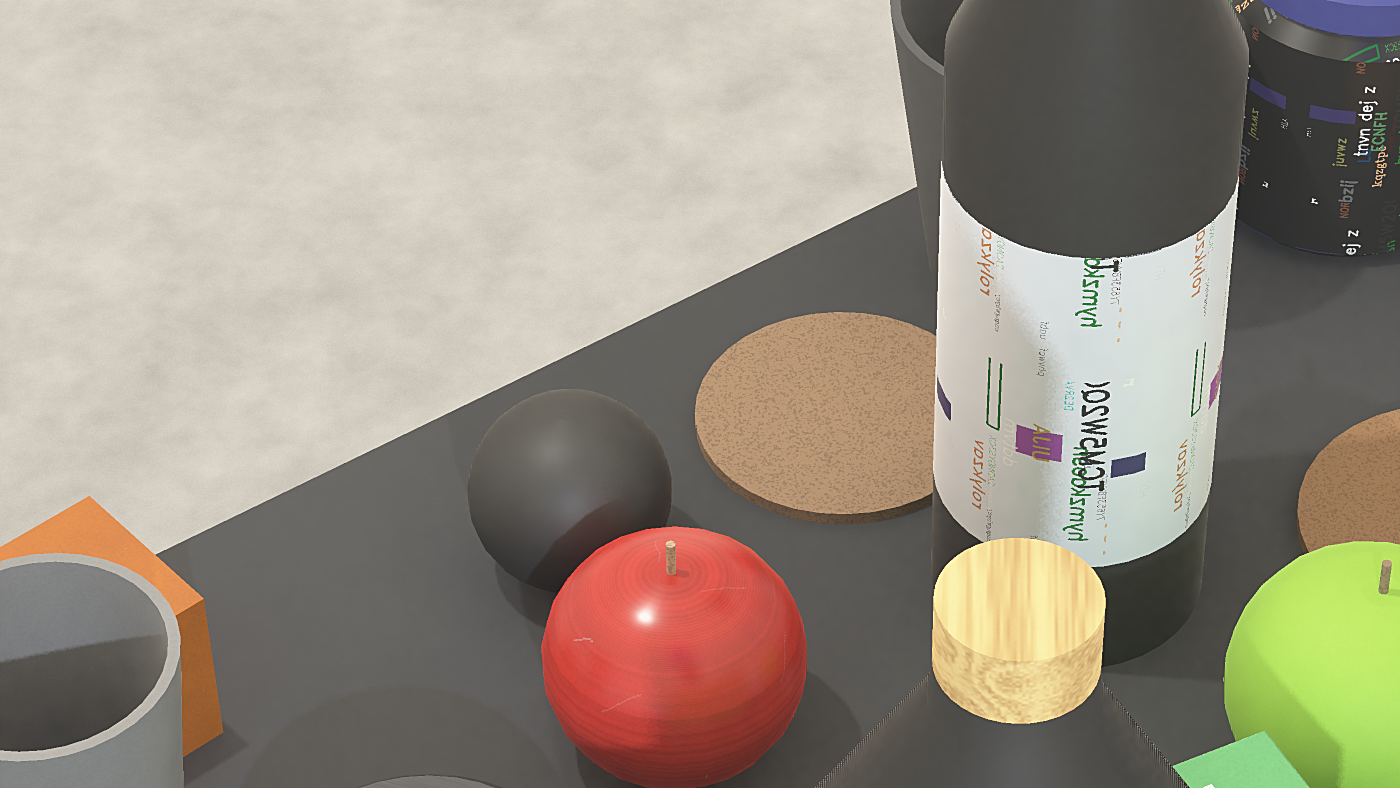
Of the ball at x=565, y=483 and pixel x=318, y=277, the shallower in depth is the ball at x=565, y=483.
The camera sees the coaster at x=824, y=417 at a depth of 120.2 centimeters.
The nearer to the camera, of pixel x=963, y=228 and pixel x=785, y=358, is pixel x=963, y=228.
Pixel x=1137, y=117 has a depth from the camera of 100.4 centimeters.
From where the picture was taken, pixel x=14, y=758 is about 96.6 centimeters away.
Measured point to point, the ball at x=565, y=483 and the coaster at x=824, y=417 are 11.2 centimeters apart.
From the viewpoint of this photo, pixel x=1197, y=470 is 110.4 centimeters away.
